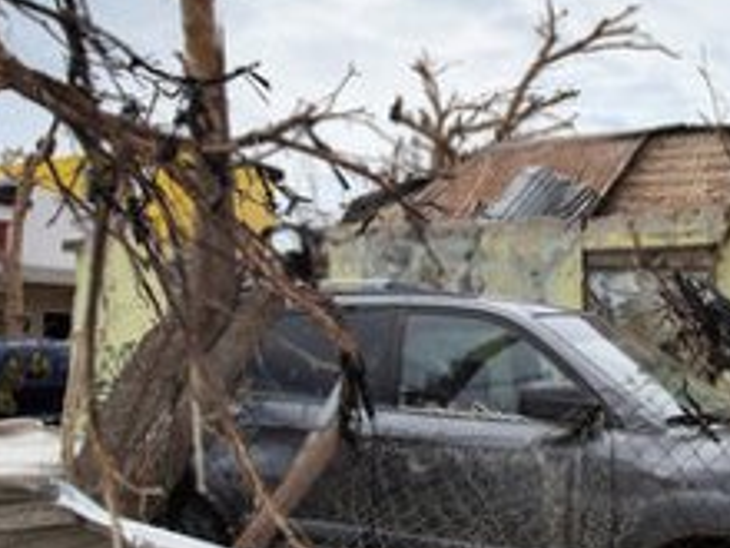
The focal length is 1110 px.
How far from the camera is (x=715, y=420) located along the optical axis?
412 centimetres

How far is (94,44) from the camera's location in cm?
263

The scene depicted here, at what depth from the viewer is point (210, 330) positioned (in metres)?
3.78

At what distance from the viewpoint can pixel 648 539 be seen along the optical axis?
4.31 m

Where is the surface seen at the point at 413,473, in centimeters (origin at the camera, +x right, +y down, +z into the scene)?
(23, 89, 501)

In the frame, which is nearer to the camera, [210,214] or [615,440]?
[210,214]

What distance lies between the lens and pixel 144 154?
267 cm

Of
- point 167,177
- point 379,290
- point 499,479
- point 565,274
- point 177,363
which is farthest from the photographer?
point 565,274

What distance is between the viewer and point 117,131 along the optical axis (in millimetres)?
2629

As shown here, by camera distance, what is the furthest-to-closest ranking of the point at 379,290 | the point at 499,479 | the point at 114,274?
the point at 114,274 > the point at 379,290 > the point at 499,479

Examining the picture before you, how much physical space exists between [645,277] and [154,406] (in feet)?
24.8

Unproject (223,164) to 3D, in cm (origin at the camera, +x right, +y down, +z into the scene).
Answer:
(-33, -27, 281)

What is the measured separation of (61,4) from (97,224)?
0.51 metres

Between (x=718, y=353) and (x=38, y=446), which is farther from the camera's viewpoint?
(x=38, y=446)

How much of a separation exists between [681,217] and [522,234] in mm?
1692

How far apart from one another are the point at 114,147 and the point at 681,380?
10.4 feet

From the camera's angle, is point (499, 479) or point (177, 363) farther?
point (499, 479)

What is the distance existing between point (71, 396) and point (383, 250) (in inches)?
366

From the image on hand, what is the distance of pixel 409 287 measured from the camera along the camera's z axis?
224 inches

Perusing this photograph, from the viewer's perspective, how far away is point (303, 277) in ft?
10.2

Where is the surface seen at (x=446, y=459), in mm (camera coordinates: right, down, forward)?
(369, 818, 4917)

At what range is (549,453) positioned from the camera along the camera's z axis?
4.66m

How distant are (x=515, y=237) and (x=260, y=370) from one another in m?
6.23
